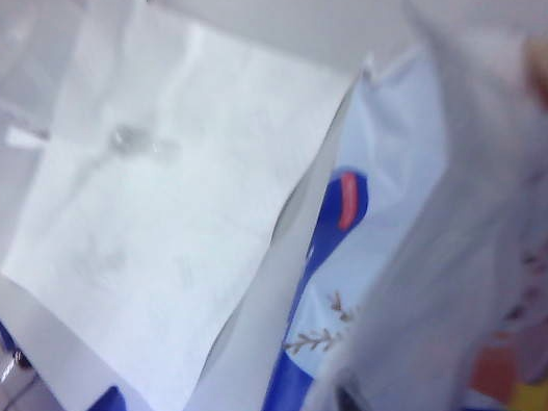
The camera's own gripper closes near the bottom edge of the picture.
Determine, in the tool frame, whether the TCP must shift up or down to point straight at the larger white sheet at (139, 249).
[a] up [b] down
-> b
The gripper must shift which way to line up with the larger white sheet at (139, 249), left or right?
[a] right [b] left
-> b
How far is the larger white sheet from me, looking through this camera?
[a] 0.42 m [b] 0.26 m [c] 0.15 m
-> b
